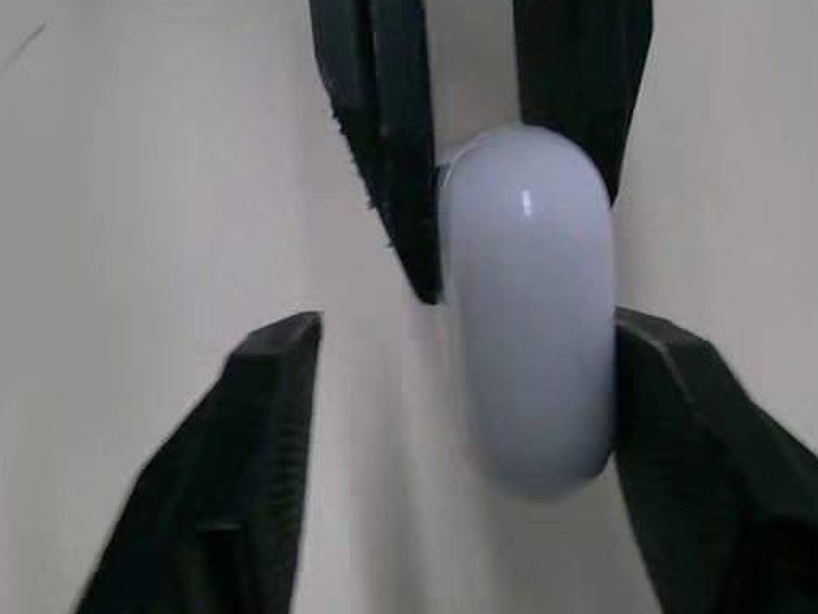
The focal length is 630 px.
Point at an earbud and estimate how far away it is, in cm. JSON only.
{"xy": [521, 195], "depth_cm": 7.7}
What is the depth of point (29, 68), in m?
0.185
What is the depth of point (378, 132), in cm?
8.5
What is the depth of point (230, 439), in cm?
6.8
